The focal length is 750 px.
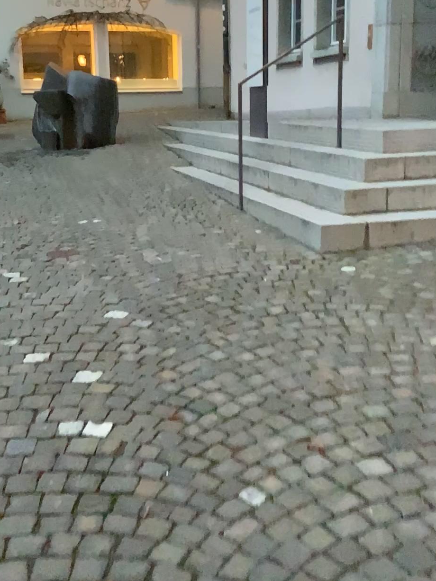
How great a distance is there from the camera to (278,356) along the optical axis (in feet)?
10.7

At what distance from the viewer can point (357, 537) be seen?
6.86ft

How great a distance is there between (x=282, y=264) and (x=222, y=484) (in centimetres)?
235

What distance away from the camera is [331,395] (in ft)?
9.47

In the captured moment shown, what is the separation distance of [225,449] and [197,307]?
141 centimetres

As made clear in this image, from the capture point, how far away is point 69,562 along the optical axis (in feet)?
6.59

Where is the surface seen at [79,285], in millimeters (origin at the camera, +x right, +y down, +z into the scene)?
(-777, -28, 4231)

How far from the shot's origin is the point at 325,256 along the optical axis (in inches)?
183

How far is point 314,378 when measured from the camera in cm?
304

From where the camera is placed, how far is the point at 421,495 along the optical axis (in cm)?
226

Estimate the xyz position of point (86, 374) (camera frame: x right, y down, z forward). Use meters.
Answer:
(-0.54, 0.34, 3.11)

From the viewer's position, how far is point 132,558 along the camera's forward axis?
2025mm

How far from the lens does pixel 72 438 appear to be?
2608mm

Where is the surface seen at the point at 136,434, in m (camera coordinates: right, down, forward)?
(-0.28, 0.50, 2.63)
